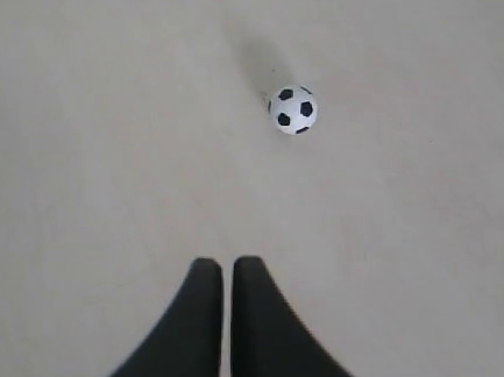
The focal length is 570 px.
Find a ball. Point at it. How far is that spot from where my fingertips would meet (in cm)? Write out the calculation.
Where the fingertips would meet: pixel (229, 296), depth ~ 12.0 cm
Ball: pixel (292, 105), depth ~ 39.7 cm
Ahead = object depth - fingertip depth = 39.7 - 12.0 = 27.7 cm
Right of the fingertips ~ 4.3 cm
Down from the fingertips ~ -5.9 cm
Distance = sqrt(ahead**2 + right**2 + down**2) = sqrt(27.7**2 + 4.3**2 + (-5.9)**2) = 28.6 cm
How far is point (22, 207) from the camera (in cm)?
43.6
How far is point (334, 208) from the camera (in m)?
0.394
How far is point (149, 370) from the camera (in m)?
0.075
